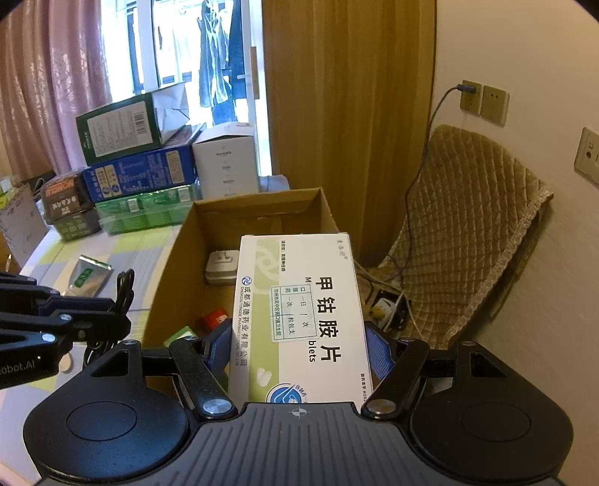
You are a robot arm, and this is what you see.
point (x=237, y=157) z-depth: 21.3 inches.
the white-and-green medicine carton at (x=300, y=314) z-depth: 5.1 inches.
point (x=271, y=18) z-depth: 19.2 inches.
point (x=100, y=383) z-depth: 2.1 inches.
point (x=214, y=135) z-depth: 20.7 inches.
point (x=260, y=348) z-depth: 4.7 inches.
